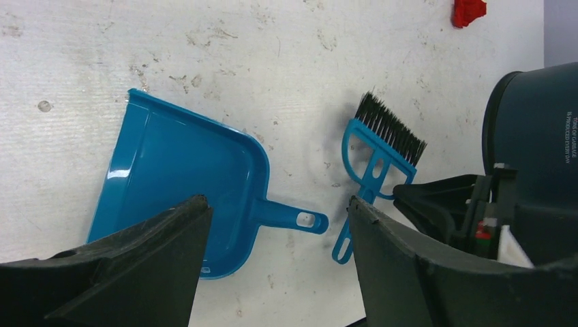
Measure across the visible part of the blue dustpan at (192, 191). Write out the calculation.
True size ≈ 18.4 cm
Opposite edges: (111, 165), (321, 232)
Size in pixels = √((321 - 111)² + (232 - 165)²) = 220 px
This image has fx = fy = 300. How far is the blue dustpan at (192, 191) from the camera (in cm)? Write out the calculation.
Distance = focal length · true size / size in pixels = 300 · 18.4 / 220 = 25.1 cm
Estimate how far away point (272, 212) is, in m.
0.252
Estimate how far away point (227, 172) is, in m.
0.247
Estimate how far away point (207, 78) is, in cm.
23.8
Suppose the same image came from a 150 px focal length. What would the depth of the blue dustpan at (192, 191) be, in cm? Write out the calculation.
Distance = focal length · true size / size in pixels = 150 · 18.4 / 220 = 12.5 cm
